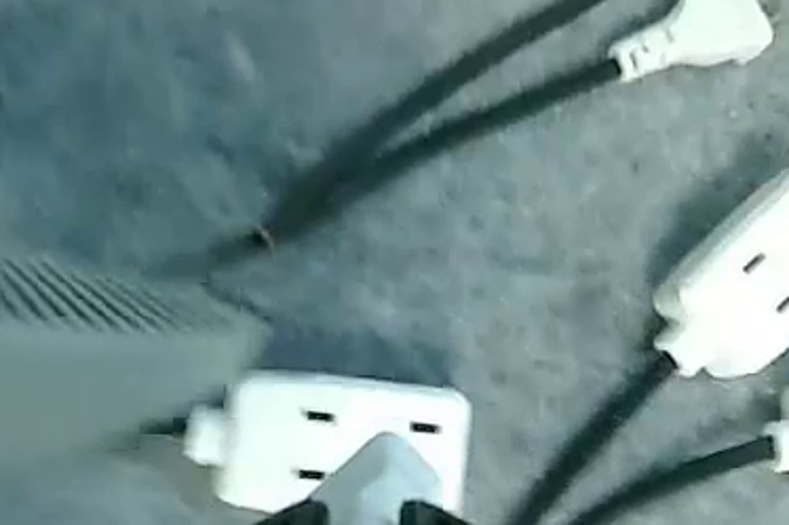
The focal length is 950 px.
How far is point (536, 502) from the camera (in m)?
0.223
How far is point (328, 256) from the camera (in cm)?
22.3
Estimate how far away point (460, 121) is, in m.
0.233
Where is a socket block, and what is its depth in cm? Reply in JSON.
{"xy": [287, 437], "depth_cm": 19.8}
